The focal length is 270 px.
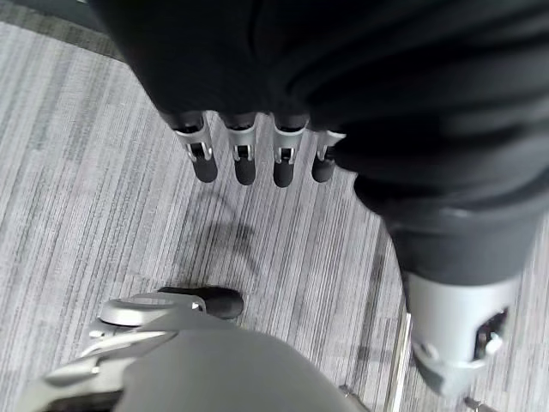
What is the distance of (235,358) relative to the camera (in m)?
0.117

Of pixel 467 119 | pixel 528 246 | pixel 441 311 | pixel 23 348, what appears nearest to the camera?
pixel 467 119

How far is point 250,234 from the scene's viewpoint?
61.2cm

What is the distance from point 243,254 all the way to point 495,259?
54.4 cm

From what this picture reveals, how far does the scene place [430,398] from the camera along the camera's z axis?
2.422 feet

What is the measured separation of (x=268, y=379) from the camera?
0.105m

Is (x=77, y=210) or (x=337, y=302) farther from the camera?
(x=337, y=302)

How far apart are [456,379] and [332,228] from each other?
0.546m

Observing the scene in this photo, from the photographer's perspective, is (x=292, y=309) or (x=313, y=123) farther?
(x=292, y=309)

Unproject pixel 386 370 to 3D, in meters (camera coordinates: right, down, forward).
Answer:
(0.278, 0.390, 0.704)

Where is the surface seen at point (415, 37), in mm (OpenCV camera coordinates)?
(22, -31, 44)

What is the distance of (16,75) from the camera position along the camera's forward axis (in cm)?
49.9

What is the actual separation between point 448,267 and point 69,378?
0.158 metres

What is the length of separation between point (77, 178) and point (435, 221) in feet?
2.078

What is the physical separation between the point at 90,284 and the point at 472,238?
24.63 inches

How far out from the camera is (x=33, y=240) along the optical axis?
499 millimetres

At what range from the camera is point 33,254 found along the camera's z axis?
0.498m

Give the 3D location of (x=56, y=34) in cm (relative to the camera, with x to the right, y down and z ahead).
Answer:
(-44.2, -36.9, 51.9)

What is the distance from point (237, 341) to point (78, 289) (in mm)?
538

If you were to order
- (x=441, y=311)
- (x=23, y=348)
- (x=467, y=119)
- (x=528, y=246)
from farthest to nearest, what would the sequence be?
(x=23, y=348) > (x=441, y=311) > (x=528, y=246) > (x=467, y=119)

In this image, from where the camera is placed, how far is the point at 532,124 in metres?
0.063

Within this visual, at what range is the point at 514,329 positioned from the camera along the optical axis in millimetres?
836

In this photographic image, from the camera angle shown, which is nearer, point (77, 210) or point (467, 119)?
point (467, 119)
